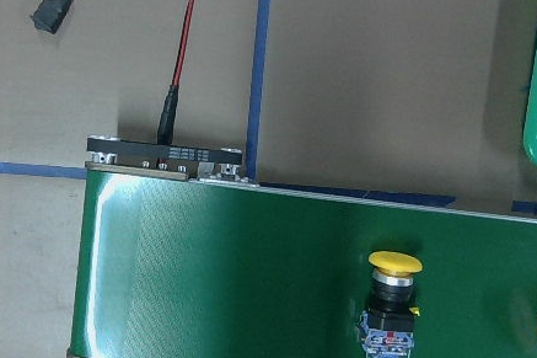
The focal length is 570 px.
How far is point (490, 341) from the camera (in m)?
0.45
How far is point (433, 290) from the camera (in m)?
0.45
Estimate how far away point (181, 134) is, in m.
0.51
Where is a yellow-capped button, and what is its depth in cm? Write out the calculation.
Location: (392, 263)
Edges: (370, 262), (420, 262)
Size in pixels = 420 - 370 = 50 px
Actual size: about 3.8 cm
Depth = focal length * actual size / size in pixels = 570 * 3.8 / 50 = 43.3 cm
